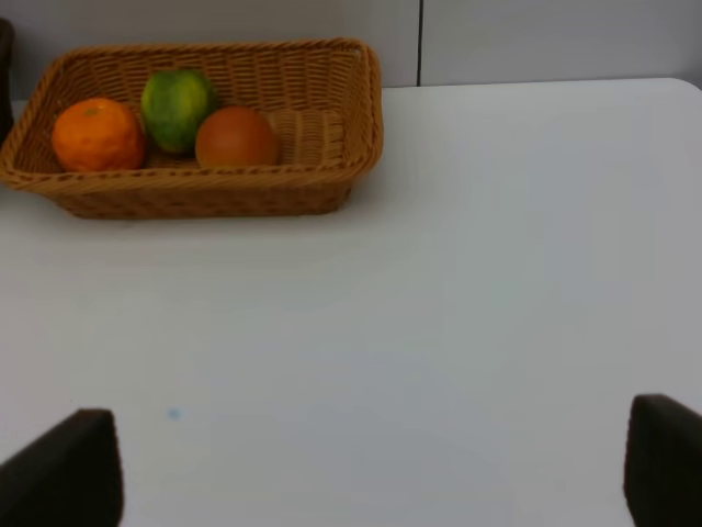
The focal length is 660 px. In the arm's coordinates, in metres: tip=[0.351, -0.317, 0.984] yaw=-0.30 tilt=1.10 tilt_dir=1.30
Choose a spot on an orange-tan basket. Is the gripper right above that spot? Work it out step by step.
Orange-tan basket: pixel (199, 197)
Spot straight below the gripper: below the picture
Offset right in the picture ≈ -0.133 m
Offset up in the picture ≈ 0.317 m
Picture right, in the arm's axes = (cos(yaw), sin(yaw)) = (cos(-0.30), sin(-0.30)) = (0.955, -0.296)
Picture up, in the arm's axes = (-sin(yaw), cos(yaw)) = (0.296, 0.955)
Move = offset right * picture right + offset up * picture up = -0.133 * (0.955, -0.296) + 0.317 * (0.296, 0.955) = (-0.033, 0.342) m
Goal = tip + move = (0.351, -0.317) + (-0.033, 0.342) = (0.318, 0.025) m
Distance to move = sqrt((-0.033)^2 + 0.342^2) = 0.344 m
Lined up (within 0.02 m)? 0.344 >= 0.02, so no
